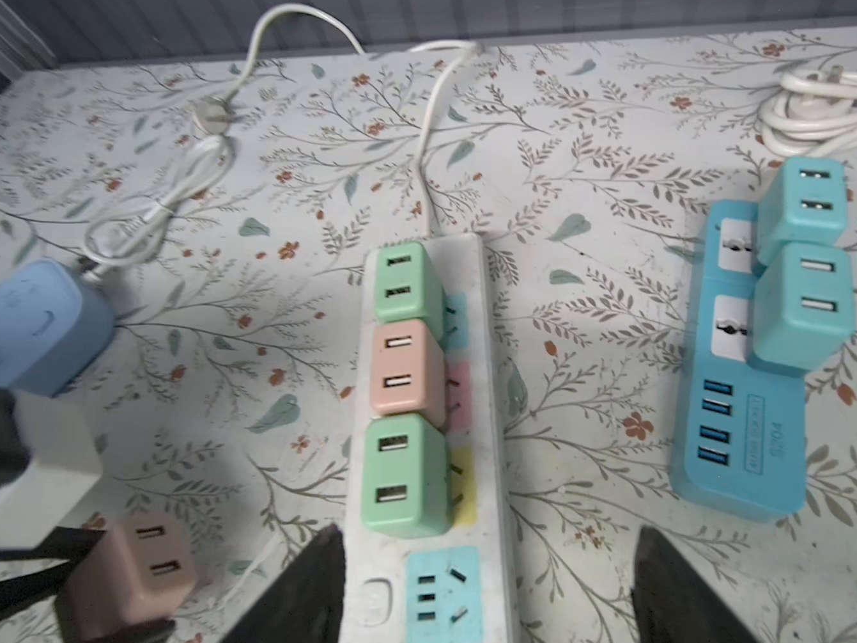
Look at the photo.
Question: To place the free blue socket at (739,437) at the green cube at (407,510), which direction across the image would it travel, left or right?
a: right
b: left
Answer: b: left

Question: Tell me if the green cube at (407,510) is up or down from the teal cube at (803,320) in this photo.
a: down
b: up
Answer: a: down

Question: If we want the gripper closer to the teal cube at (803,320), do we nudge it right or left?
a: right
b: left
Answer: a: right

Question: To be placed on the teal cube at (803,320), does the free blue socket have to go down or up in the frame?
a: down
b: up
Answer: b: up

